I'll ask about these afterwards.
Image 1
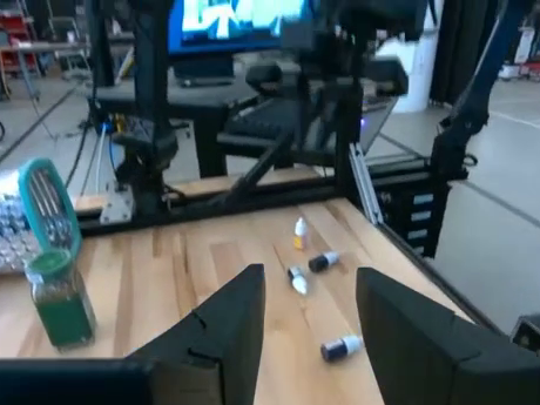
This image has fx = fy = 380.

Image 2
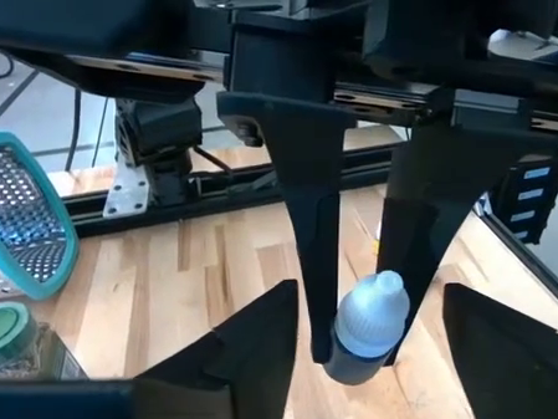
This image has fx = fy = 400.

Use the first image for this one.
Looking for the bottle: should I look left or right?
left
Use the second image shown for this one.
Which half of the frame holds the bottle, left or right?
right
